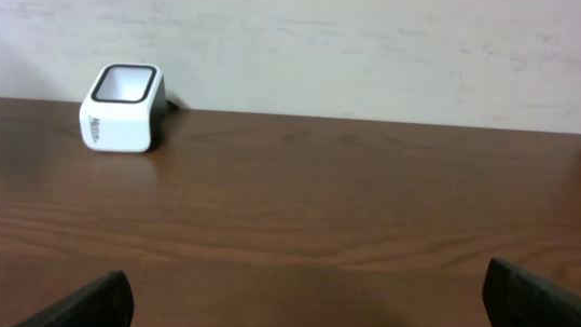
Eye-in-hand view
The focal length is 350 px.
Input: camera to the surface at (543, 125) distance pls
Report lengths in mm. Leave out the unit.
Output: 623
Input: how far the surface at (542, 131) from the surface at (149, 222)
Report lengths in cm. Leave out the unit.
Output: 67.6
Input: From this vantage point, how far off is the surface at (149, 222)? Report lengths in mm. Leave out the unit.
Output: 358
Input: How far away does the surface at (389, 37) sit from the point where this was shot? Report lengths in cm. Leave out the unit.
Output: 55.2
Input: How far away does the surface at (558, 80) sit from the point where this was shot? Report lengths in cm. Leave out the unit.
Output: 58.1
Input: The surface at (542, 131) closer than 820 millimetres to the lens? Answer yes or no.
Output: yes
